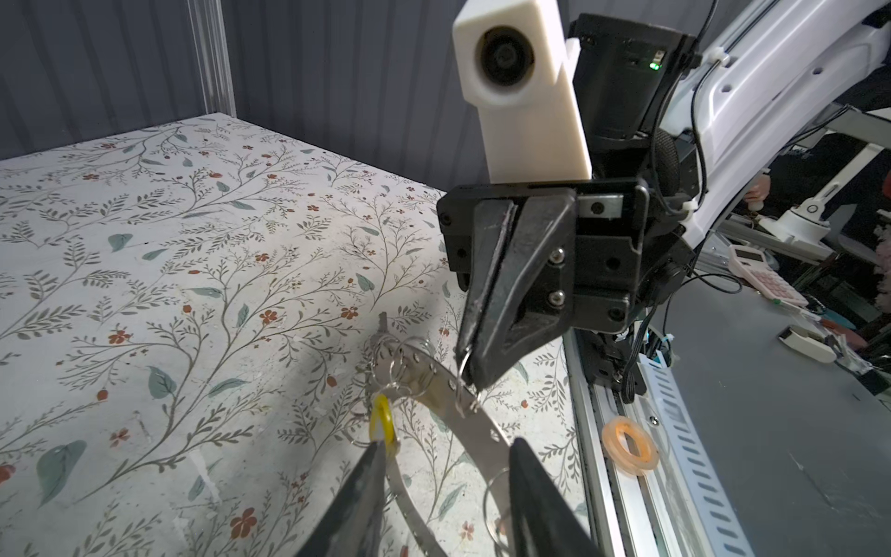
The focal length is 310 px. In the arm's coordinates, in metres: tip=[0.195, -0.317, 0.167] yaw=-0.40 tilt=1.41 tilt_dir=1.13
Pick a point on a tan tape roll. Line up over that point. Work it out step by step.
Tan tape roll: pixel (629, 446)
Going straight down, the gripper lands: below the picture
Offset right in the picture ≈ 0.215 m
Offset up in the picture ≈ 0.104 m
Picture right, in the arm's axes = (cos(yaw), sin(yaw)) = (cos(-0.40), sin(-0.40)) = (0.921, -0.389)
Picture up, in the arm's axes = (-sin(yaw), cos(yaw)) = (0.389, 0.921)
Move = offset right · picture right + offset up · picture up = 0.215 · (0.921, -0.389) + 0.104 · (0.389, 0.921) = (0.238, 0.012) m
New position = tip + move = (0.195, -0.317) + (0.238, 0.012) = (0.433, -0.305) m
Distance to move = √(0.238² + 0.012²) = 0.238 m
Lined up to begin with (within 0.02 m)? 0.238 ≥ 0.02, so no
